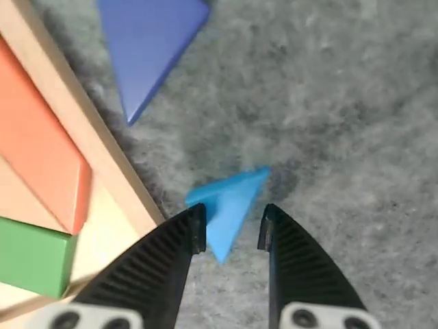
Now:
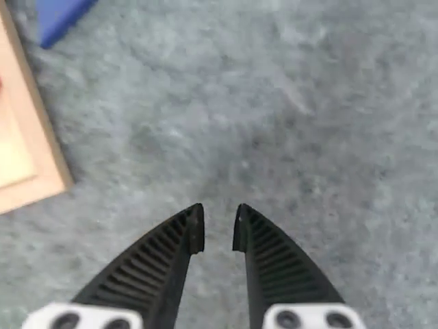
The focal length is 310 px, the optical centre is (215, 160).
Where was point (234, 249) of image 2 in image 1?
on the gripper
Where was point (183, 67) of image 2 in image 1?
[308, 126]
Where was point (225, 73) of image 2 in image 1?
[364, 128]
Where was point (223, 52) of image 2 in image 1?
[363, 102]
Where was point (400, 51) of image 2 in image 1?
out of view
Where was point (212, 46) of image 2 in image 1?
[348, 97]
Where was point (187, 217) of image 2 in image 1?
on the gripper
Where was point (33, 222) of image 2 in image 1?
hidden
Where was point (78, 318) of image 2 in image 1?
on the gripper
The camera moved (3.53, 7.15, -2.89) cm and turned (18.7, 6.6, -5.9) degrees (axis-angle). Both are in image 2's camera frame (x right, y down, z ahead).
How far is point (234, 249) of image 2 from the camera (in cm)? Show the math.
Same point in image 1: it moves with the camera, so can't triangulate
Depth ≈ 12.1 cm
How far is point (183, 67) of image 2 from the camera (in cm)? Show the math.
Same point in image 1: (308, 126)
Lens distortion: small
Without the rotation = (308, 126) rotated by (-18.7, -6.6, 5.9) degrees = (269, 236)
Parallax in y = 236 - 67 = 169 px
Pixels from centre = 236 - 160 = 76 px
Depth = (focal length × move down - pixels from centre × move ahead) / parallax = (310 × 7.15 - 76 × (-2.89)) / 169 = (2216.5 - (-219.64)) / 169 = 2436.14 / 169 = 14.4 cm
